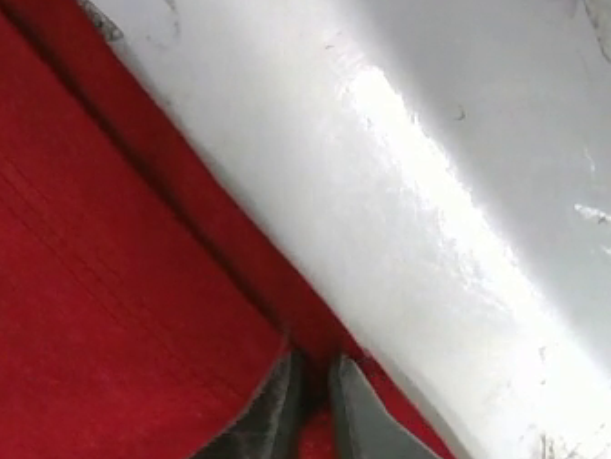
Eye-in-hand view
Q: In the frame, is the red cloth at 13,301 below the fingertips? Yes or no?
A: No.
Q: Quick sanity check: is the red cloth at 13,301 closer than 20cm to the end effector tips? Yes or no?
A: Yes.
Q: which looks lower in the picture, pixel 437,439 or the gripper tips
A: Pixel 437,439.
